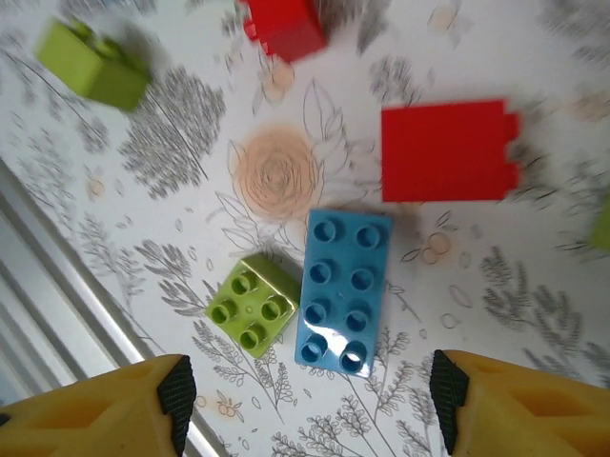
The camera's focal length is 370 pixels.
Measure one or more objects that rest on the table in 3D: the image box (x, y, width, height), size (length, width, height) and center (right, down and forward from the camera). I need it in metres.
green toy brick: [37, 20, 114, 90]; [0.032, 0.025, 0.032]; [-0.092, -0.074, 0.169] m
green toy brick: [206, 254, 94, 104]; [0.033, 0.031, 0.024]; [-0.019, 0.032, 0.162] m

